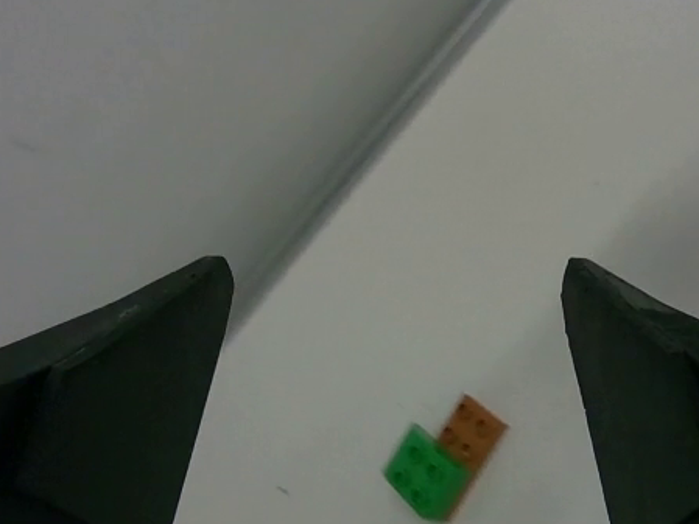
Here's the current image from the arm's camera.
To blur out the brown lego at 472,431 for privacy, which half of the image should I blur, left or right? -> right
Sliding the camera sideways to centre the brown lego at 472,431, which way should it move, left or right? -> right
